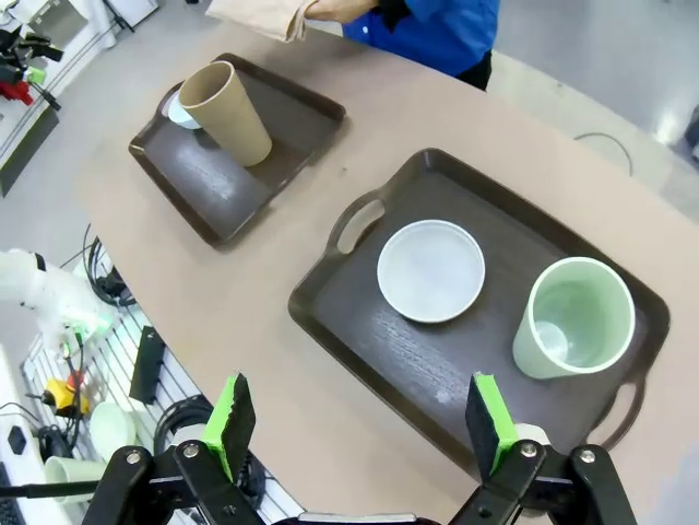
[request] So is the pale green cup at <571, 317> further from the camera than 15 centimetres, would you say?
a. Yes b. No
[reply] a
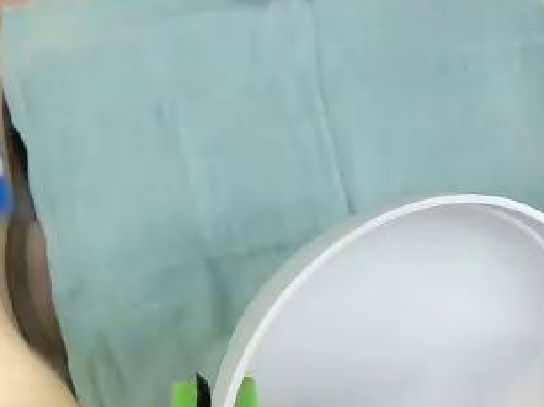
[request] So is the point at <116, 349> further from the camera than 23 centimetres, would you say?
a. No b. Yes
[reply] b
